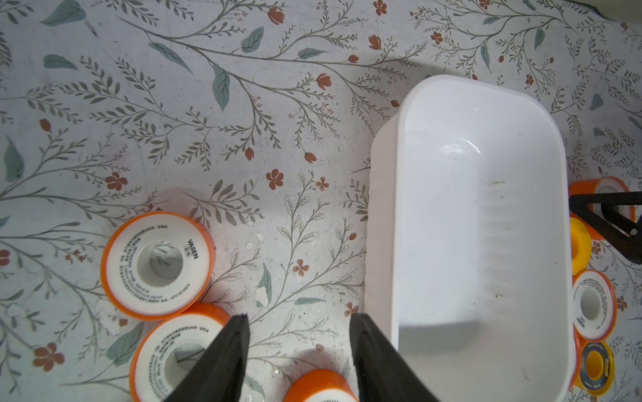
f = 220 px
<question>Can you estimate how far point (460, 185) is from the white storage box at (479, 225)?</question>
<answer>1.7 inches</answer>
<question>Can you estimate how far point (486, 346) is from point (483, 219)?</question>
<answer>4.6 inches</answer>
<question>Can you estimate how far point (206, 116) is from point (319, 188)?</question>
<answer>4.6 inches</answer>
